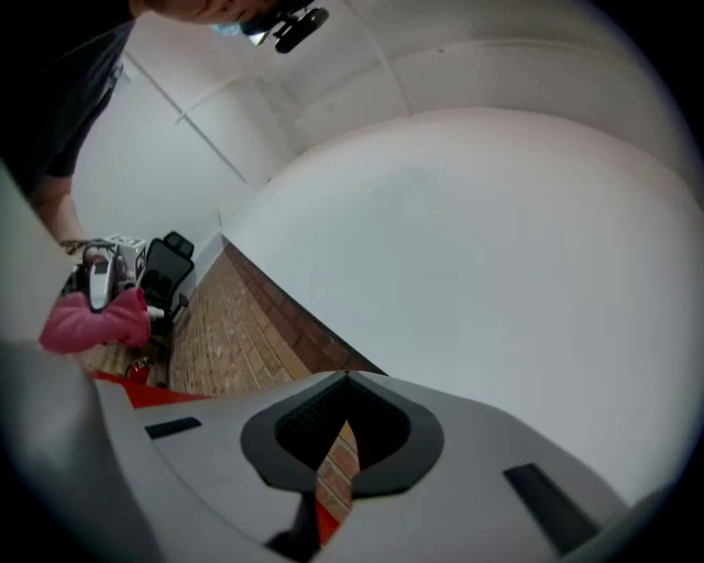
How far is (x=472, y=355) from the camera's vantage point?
0.573ft

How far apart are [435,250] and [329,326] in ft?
0.781

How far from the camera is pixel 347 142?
3.904ft

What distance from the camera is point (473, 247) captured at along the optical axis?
0.800 ft

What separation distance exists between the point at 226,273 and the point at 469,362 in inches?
62.96

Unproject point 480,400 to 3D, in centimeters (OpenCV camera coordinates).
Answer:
(15.6, 13.1, 14.4)

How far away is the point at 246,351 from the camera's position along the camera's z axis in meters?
0.591

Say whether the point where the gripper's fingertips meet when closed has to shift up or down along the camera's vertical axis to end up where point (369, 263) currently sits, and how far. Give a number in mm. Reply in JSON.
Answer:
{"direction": "up", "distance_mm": 109}

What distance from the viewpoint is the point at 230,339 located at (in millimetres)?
693

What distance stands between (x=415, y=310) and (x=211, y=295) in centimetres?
153.5

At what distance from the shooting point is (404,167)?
49.2cm

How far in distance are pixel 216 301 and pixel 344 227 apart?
3.763 ft

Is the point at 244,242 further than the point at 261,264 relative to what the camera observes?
Yes

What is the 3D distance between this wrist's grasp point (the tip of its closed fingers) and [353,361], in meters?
0.309

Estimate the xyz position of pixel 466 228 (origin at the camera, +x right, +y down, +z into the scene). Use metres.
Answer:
(0.228, -0.120, 0.268)

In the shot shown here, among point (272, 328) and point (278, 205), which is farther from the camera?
point (278, 205)

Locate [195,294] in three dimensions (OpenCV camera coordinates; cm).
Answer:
(-177.6, 3.8, 152.9)

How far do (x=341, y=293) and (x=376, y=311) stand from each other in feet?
0.287

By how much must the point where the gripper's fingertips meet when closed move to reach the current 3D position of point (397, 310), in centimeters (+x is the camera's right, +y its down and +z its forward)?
(8.5, -2.1, 14.9)

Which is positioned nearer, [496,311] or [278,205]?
[496,311]

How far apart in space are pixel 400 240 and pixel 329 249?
184 millimetres

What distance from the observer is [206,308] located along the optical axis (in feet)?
3.538

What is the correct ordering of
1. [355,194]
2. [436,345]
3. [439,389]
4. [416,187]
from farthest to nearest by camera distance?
[355,194]
[416,187]
[436,345]
[439,389]

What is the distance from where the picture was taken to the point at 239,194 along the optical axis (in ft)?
5.781

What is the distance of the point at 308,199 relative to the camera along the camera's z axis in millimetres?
713

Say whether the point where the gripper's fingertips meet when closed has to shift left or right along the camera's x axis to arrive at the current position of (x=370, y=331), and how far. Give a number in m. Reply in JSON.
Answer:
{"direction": "right", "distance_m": 0.042}

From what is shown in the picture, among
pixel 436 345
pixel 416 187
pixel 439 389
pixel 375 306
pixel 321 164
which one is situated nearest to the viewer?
pixel 439 389
